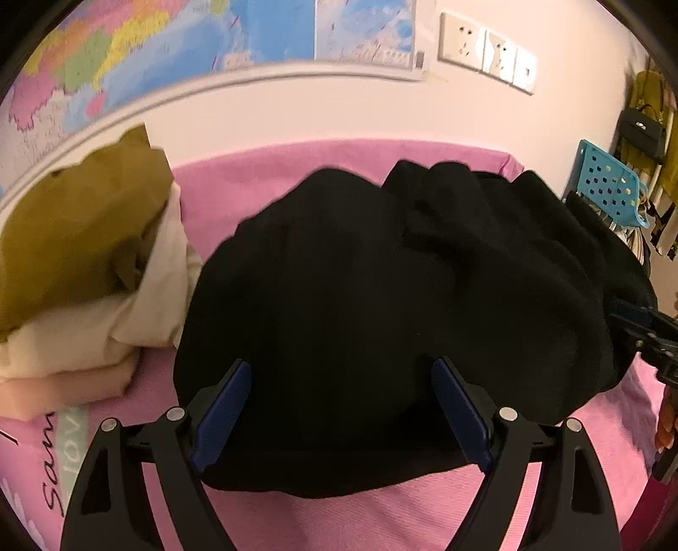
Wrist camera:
Prompt: Along the viewing direction, how far away is the surface at (x=471, y=89)?
Response: The photo places the surface at (x=471, y=89) at a depth of 266 millimeters.

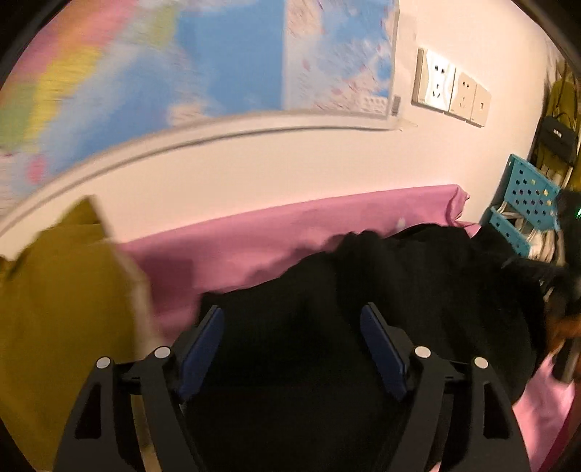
Prompt: Along the viewing direction, how far away is the surface at (x=403, y=179)?
Response: The photo places the surface at (x=403, y=179) at a depth of 294 millimeters.

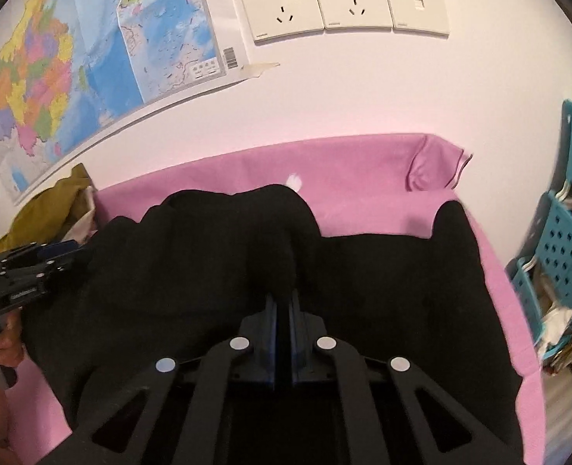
Prompt: Along the viewing direction, how far away is the surface at (x=231, y=94)?
Response: The photo places the surface at (x=231, y=94) at a depth of 260 millimeters.

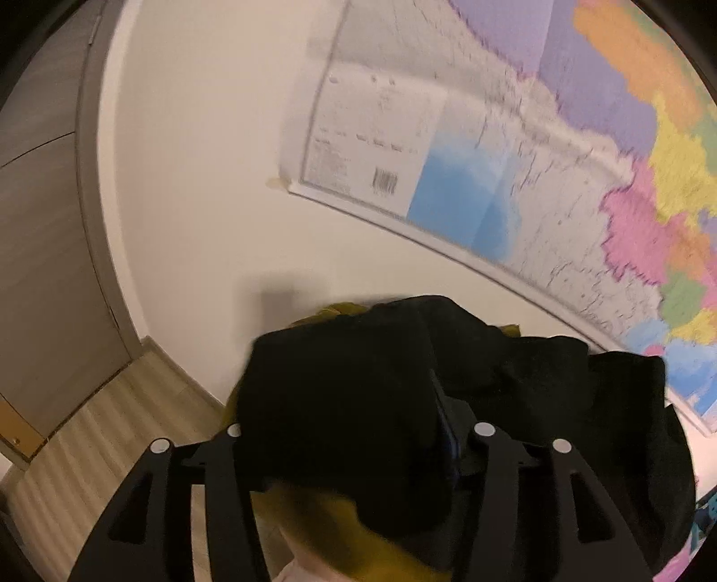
Prompt: Along the viewing direction, how far away is the surface at (x=330, y=303)?
Response: The photo places the surface at (x=330, y=303) at a depth of 385 millimeters.

